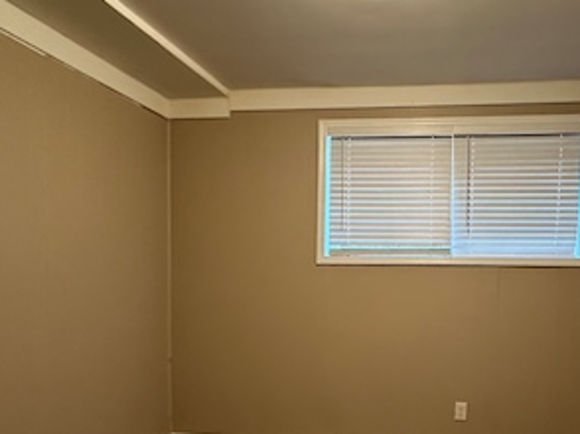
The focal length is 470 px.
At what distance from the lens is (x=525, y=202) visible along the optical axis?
2917 millimetres

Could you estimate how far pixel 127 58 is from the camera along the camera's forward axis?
10.0ft

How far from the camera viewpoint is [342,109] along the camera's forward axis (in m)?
3.33

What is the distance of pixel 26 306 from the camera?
2489 millimetres

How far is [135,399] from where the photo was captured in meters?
3.13

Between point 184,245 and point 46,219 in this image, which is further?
point 184,245

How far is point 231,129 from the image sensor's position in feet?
11.6

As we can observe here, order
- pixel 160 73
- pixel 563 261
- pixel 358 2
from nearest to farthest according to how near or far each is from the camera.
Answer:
pixel 358 2 < pixel 563 261 < pixel 160 73

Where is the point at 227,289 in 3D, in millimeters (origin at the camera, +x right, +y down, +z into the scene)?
(-392, 537, 3421)

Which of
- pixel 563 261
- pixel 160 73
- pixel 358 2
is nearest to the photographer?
pixel 358 2

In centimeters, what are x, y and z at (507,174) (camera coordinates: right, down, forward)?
(147, -27, 297)

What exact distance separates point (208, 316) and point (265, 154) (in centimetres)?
120

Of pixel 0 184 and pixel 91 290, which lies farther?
pixel 91 290

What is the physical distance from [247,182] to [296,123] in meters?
0.53

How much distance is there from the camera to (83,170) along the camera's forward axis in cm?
291

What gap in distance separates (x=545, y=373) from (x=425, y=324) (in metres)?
0.84

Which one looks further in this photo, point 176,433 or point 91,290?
point 176,433

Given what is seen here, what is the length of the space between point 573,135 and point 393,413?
2195mm

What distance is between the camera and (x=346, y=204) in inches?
131

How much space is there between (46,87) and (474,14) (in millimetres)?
2112

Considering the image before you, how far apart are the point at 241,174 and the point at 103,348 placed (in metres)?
1.41

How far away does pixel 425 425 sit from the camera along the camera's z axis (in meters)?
2.87

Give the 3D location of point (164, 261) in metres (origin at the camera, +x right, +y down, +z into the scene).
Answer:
(-0.82, 0.35, 3.53)
